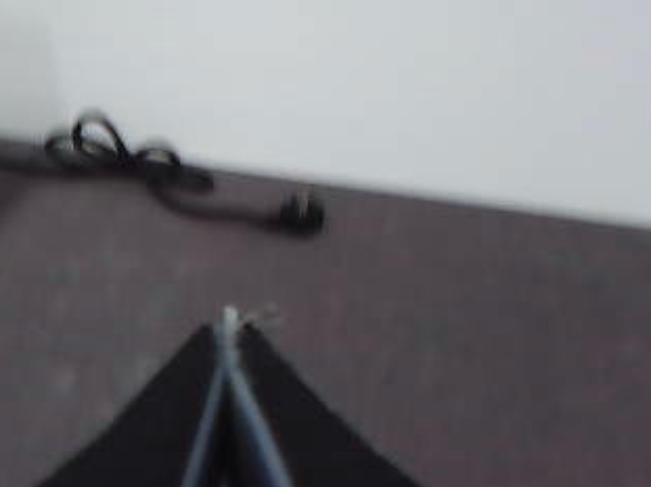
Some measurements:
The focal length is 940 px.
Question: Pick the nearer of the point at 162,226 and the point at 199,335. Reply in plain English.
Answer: That's the point at 199,335.

